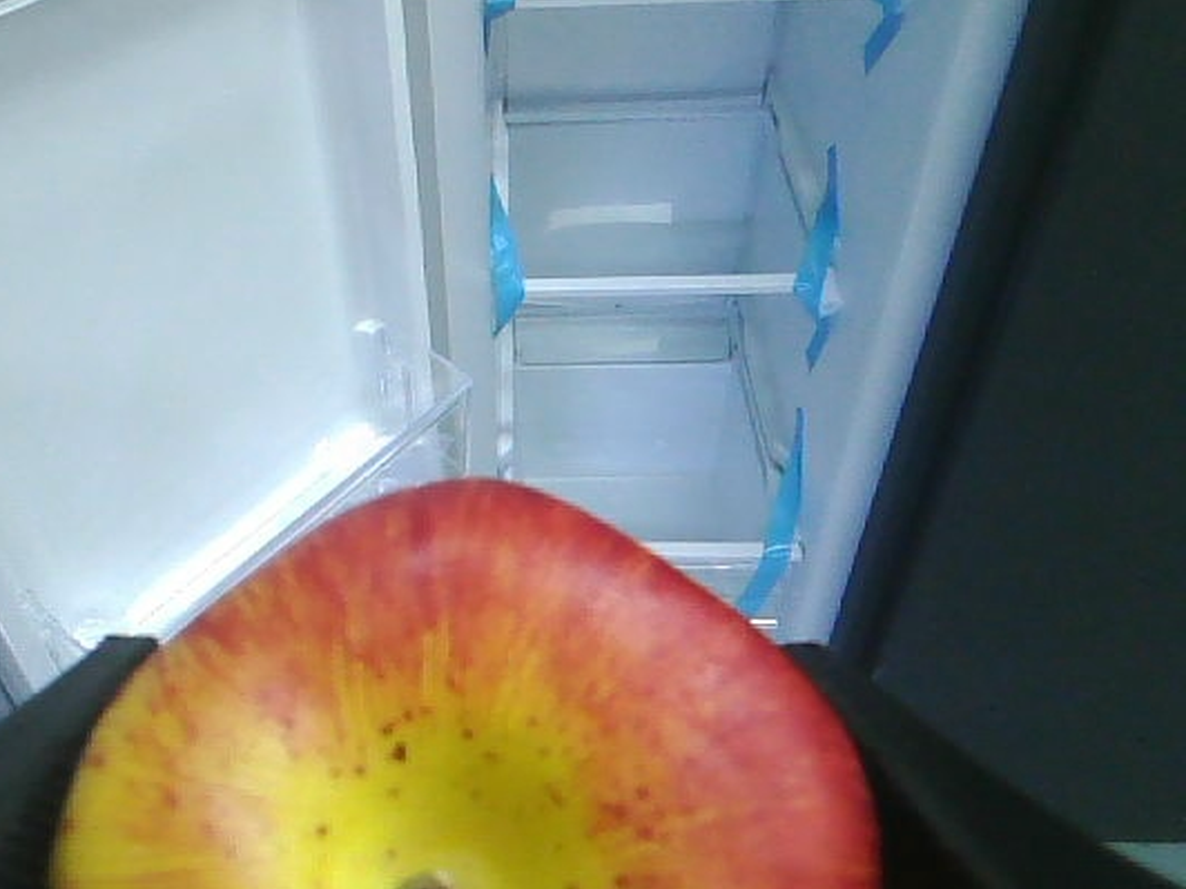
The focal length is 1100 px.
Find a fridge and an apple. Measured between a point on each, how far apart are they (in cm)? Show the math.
Fridge: pixel (172, 250), depth: about 54.4 cm
Apple: pixel (469, 763), depth: about 8.5 cm
Gap in the image plane: about 19.0 cm
Depth gap = 54.4 - 8.5 = 45.9 cm
Distance = sqrt(gap in the image plane^2 + depth gap^2) = sqrt(19.0^2 + 45.9^2) = 49.7 cm
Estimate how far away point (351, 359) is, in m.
0.70
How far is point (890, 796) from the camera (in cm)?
8.7
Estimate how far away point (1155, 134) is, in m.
0.65
